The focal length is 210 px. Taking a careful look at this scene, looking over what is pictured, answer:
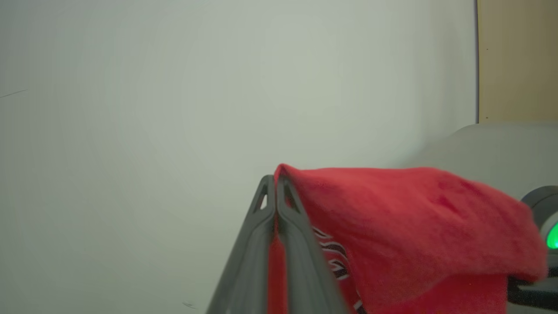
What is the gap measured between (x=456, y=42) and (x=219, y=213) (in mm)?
1690

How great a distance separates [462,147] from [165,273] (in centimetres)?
121.3

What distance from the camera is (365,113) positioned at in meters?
0.931

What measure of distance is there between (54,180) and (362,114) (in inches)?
41.13

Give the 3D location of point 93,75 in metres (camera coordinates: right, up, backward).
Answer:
(-0.448, 0.223, -0.492)

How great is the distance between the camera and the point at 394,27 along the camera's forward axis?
94.8 centimetres

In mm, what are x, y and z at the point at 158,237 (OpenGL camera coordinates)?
(-348, -204, -606)

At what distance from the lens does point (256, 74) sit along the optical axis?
679 millimetres

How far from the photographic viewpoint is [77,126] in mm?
491

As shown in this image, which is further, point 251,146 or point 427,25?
point 427,25

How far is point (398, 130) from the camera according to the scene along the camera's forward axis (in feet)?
3.485

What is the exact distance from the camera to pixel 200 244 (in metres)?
0.669

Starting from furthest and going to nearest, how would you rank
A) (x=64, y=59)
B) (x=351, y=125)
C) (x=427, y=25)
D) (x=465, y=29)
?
(x=465, y=29) > (x=427, y=25) > (x=351, y=125) > (x=64, y=59)

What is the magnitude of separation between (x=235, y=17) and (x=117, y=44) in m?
0.332

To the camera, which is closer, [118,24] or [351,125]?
[118,24]

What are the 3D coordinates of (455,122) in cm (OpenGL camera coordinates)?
(119.1, 30.1, -135.7)

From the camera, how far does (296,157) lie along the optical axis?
795 millimetres

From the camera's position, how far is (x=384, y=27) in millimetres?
918

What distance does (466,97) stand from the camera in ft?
4.567

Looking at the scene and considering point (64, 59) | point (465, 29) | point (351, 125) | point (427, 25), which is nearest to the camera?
point (64, 59)

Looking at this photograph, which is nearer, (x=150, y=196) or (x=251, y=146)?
(x=150, y=196)

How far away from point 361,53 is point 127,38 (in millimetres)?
828

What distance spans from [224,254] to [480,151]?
101.9 centimetres
